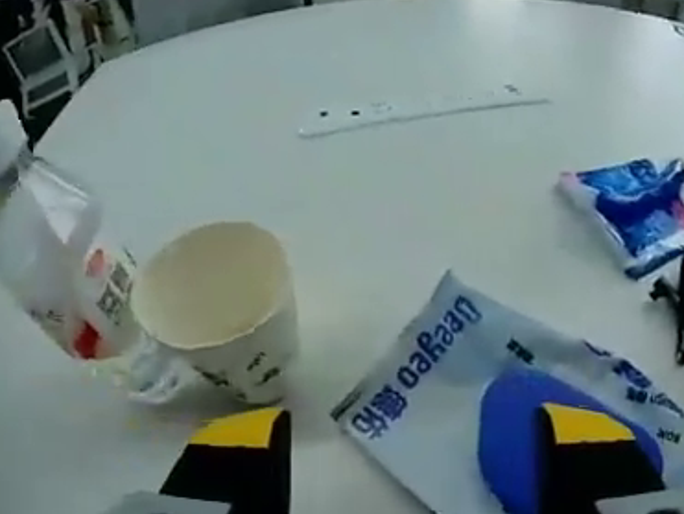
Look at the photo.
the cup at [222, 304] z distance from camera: 7.3 inches
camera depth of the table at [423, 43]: 20.7 inches
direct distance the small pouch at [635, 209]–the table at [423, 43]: 16.9 inches
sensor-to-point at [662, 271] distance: 8.5 inches
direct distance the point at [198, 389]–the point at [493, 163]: 11.3 inches
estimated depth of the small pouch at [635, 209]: 9.1 inches
